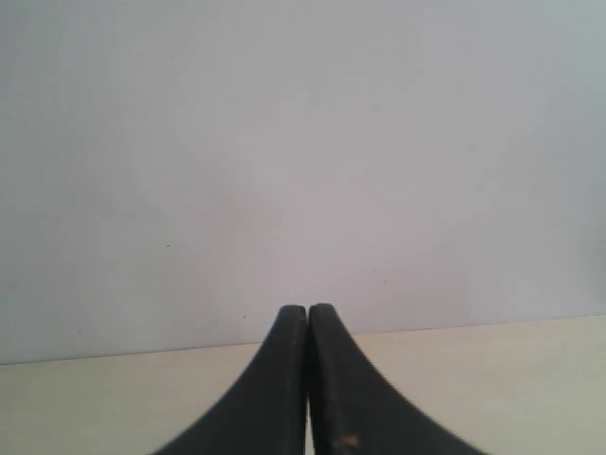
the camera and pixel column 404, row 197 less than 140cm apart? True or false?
True.

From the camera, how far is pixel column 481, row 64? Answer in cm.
55.6cm.

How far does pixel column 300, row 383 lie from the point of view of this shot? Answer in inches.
3.4in.

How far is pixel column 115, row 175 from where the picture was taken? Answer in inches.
24.2in.

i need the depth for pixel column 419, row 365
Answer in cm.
60.1cm.

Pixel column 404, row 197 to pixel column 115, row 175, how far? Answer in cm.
38.1cm.

